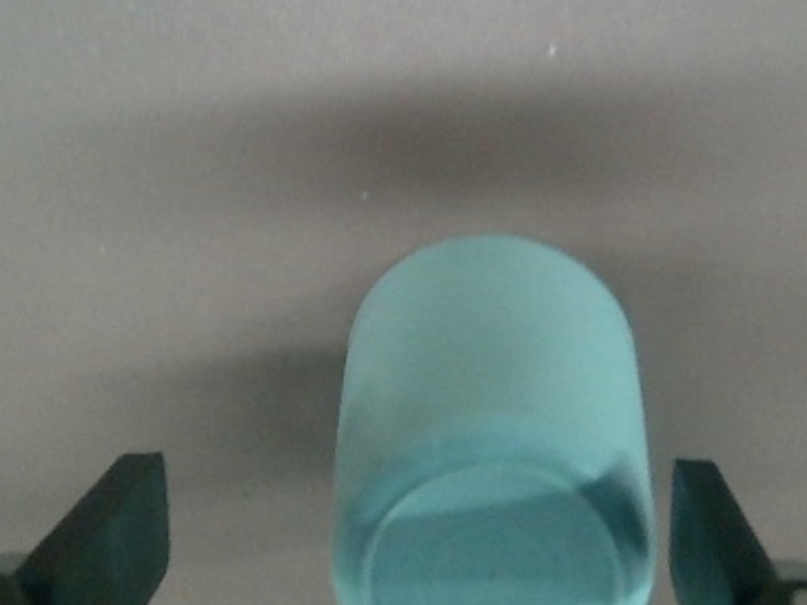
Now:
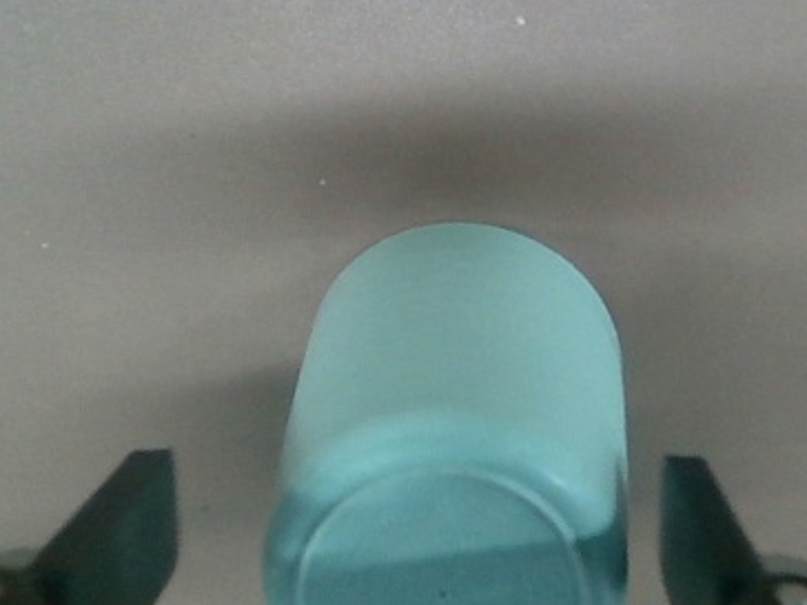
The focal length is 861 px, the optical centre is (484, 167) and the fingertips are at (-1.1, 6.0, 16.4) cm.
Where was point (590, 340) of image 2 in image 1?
[615, 341]
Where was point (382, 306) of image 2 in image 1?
[428, 315]
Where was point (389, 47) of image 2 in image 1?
[428, 71]
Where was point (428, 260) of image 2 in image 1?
[462, 274]
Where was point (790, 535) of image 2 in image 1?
[799, 532]
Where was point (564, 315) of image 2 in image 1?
[591, 320]
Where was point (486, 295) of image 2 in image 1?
[522, 305]
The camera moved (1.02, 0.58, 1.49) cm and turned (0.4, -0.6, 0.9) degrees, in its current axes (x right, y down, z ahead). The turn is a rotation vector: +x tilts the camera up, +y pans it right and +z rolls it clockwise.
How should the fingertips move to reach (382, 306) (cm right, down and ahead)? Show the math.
Same point in image 1: (428, 315)
Lens distortion: small
With the camera's turn undone = (428, 315) rotated by (-0.4, 0.6, -0.9) degrees = (439, 322)
Parallax in x = 439 - 382 = 57 px
Pixels from centre = 439 - 484 = -45 px
Depth = (focal length * move right - pixels from centre * move ahead) / parallax = (861 * 1.02 - (-45) * 1.49) / 57 = (878.22 - (-67.05)) / 57 = 945.27 / 57 = 16.6 cm
Right of the camera = (x - centre x) * depth / focal length = (382 - 484) * 16.6 / 861 = -2.0 cm
Down from the camera = (y - centre y) * depth / focal length = (306 - 167) * 16.6 / 861 = 2.7 cm
Offset = (right, down, depth) - fingertips = (-2.0, 2.7, 16.6) - (-1.1, 6.0, 16.4) = (-0.9, -3.3, 0.2) cm
Would the fingertips close on that exact spot? no
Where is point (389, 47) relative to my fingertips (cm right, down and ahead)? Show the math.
Same point in image 1: (428, 71)
Lens distortion: small
With the camera's turn undone = (428, 71) rotated by (-0.4, 0.6, -0.9) degrees = (436, 78)
Parallax in x = 436 - 389 = 47 px
Pixels from centre = 436 - 484 = -48 px
Depth = (focal length * move right - pixels from centre * move ahead) / parallax = (861 * 1.02 - (-48) * 1.49) / 47 = (878.22 - (-71.52)) / 47 = 949.74 / 47 = 20.2 cm
Right of the camera = (x - centre x) * depth / focal length = (389 - 484) * 20.2 / 861 = -2.2 cm
Down from the camera = (y - centre y) * depth / focal length = (47 - 167) * 20.2 / 861 = -2.8 cm
Offset = (right, down, depth) - fingertips = (-2.2, -2.8, 20.2) - (-1.1, 6.0, 16.4) = (-1.1, -8.8, 3.8) cm
Would the fingertips close on that exact spot? no
